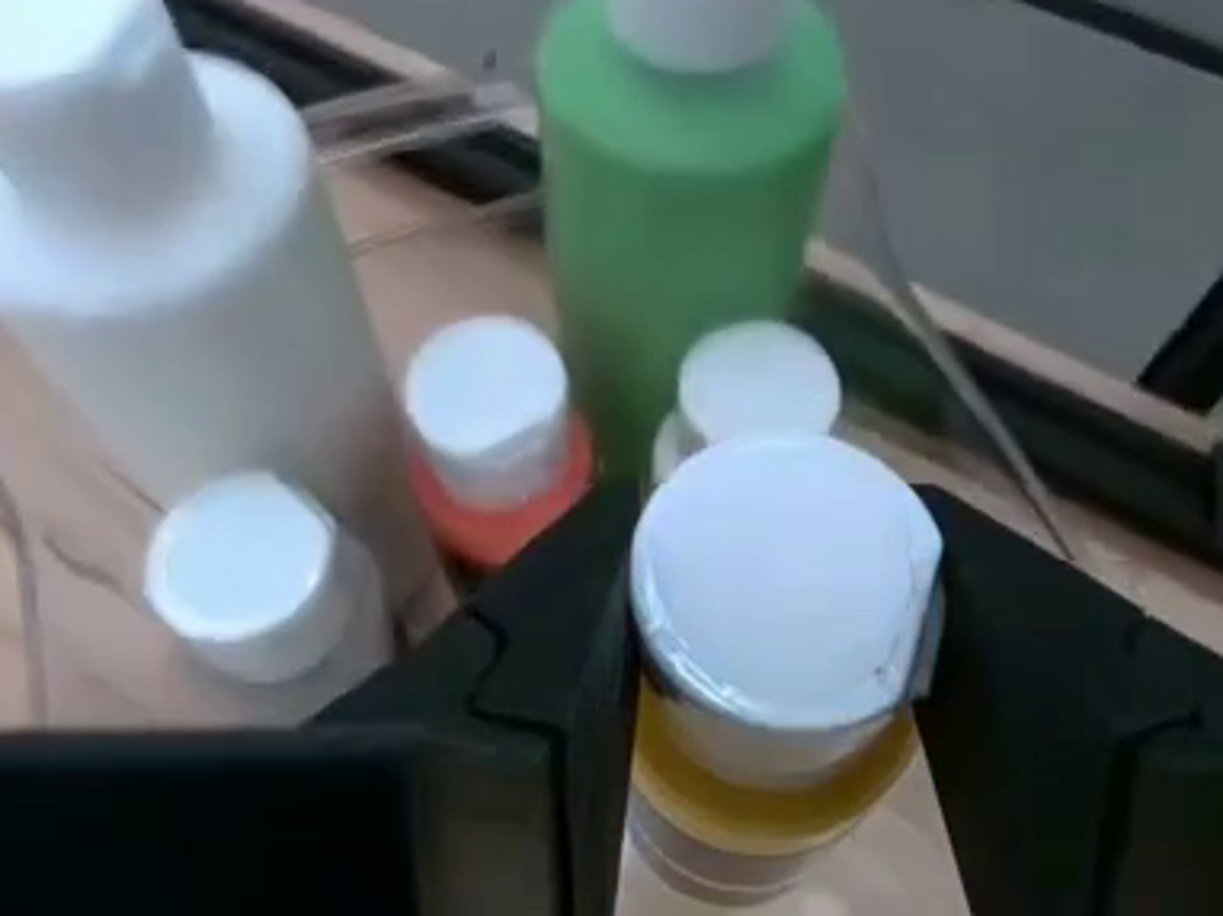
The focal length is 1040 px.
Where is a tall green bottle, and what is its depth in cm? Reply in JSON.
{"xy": [686, 59], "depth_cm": 15.1}
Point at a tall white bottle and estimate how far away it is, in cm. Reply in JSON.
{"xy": [145, 245], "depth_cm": 13.5}
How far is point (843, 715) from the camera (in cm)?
8.0
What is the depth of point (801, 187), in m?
0.169
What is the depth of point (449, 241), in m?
0.316
